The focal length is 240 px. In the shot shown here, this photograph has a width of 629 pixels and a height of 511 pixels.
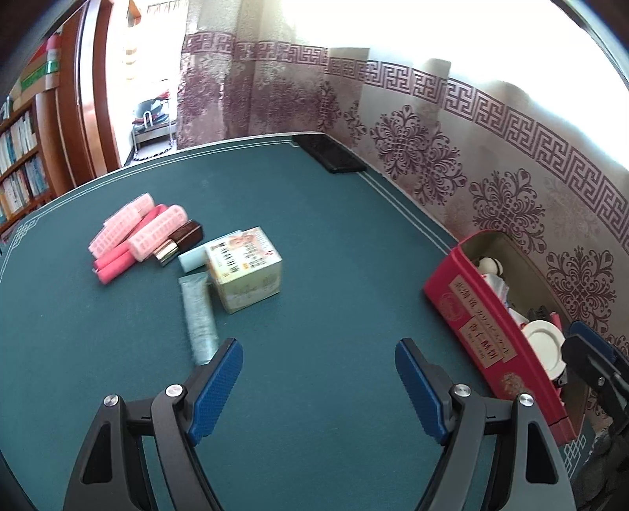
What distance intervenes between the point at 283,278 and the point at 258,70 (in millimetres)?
451

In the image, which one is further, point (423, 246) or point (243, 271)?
point (423, 246)

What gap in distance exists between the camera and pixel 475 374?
186 millimetres

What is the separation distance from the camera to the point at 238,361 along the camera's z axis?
0.345 feet

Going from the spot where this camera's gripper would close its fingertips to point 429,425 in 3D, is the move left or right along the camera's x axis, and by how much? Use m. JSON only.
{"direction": "right", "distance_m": 0.038}

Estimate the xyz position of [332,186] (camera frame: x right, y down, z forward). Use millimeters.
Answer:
(22, -134, 355)

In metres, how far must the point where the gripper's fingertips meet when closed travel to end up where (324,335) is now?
0.07

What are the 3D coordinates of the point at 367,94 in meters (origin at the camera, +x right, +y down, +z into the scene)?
(0.089, -0.323, 0.341)

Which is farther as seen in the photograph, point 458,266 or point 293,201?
point 293,201

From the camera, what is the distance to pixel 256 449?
0.432ft

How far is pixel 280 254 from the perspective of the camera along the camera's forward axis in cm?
25.0

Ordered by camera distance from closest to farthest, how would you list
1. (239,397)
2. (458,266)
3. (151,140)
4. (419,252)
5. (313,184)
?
(239,397) < (458,266) < (419,252) < (313,184) < (151,140)

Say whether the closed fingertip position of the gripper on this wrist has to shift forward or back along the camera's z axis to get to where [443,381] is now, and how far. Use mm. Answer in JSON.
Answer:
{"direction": "back", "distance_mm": 56}

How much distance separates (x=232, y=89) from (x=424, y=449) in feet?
2.10

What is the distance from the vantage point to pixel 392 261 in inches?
10.64

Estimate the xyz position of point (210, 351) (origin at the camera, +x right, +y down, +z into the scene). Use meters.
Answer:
(-0.080, 0.057, 0.161)

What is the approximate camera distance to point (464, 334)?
0.645 ft

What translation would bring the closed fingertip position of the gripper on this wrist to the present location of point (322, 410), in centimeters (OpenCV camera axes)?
(0.4, 6.5, 2.8)

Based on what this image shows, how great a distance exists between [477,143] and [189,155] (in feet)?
1.60

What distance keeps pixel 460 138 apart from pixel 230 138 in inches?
18.17

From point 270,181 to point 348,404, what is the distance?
312 millimetres

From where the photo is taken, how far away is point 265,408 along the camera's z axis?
0.15 metres

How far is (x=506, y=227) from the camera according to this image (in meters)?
0.27

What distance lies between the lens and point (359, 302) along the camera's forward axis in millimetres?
226

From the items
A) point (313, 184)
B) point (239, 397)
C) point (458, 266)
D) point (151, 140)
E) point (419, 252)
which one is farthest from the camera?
point (151, 140)

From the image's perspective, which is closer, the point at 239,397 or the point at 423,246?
the point at 239,397

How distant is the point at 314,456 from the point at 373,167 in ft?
1.56
